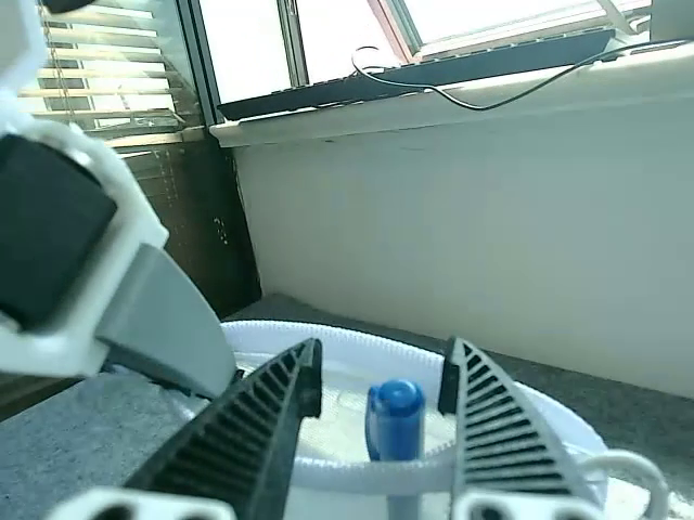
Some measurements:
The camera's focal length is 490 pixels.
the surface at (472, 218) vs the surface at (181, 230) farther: The surface at (181, 230)
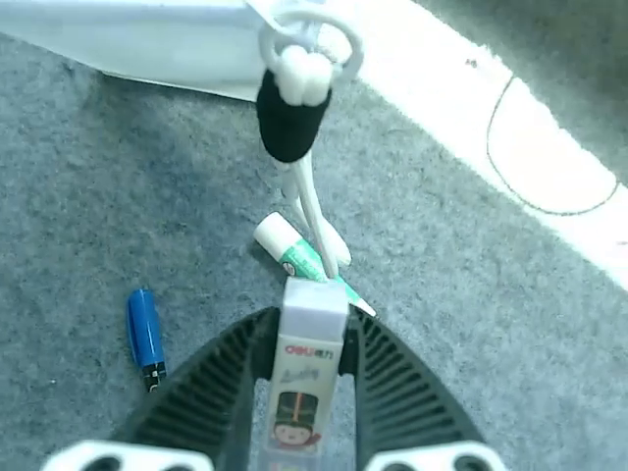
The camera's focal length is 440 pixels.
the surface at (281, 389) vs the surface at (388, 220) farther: The surface at (388, 220)
